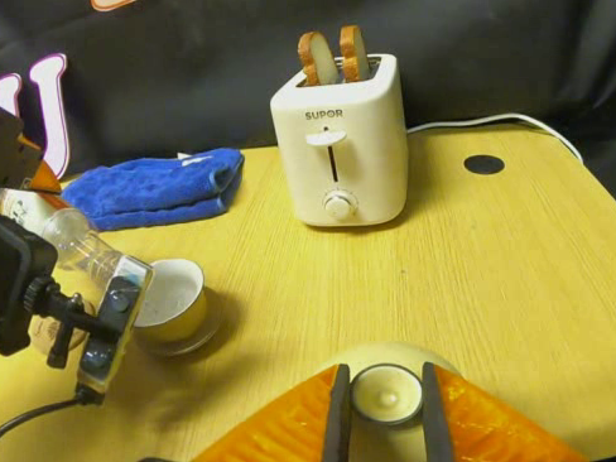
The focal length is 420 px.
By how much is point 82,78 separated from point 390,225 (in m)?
0.649

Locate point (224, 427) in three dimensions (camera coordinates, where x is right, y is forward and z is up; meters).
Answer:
(-0.069, 0.264, -0.163)

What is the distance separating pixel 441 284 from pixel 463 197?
15.6 centimetres

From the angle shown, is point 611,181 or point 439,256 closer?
point 439,256

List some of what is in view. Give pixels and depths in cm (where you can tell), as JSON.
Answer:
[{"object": "yellow table", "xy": [540, 303], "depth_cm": 28.4}, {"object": "white toaster", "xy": [340, 139], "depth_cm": 35.2}, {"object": "folded blue cloth", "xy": [154, 187], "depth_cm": 56.9}, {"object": "teacup lid", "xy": [388, 402], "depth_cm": 13.3}, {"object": "bottle", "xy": [78, 246]}]

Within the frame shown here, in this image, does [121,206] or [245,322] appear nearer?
[245,322]

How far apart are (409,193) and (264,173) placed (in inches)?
9.38

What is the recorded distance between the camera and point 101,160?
2.526ft

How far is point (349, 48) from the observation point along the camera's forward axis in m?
0.400

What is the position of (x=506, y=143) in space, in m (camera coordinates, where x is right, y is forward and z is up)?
(0.287, 0.527, 0.145)

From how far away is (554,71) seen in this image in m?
0.459

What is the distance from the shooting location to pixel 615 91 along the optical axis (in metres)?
0.444

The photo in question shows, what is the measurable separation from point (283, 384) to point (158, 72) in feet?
1.996

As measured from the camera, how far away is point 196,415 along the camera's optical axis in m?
0.276

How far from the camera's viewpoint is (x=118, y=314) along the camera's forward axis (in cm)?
23.1

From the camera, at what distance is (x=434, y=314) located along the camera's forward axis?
12.17 inches

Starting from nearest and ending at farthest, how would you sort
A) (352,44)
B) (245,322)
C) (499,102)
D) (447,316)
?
1. (447,316)
2. (245,322)
3. (352,44)
4. (499,102)

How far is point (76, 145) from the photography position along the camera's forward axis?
730 mm
